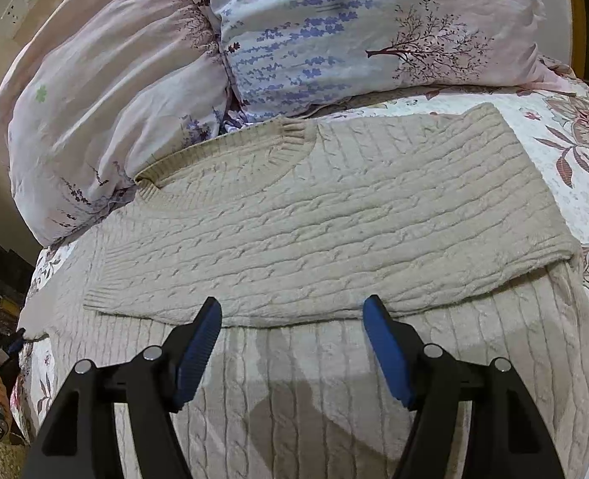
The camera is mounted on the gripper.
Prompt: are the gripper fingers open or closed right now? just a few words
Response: open, with fingers apart

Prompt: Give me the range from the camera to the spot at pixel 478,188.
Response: 129 mm

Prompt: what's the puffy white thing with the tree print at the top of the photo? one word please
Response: pillow

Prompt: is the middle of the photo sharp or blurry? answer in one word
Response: sharp

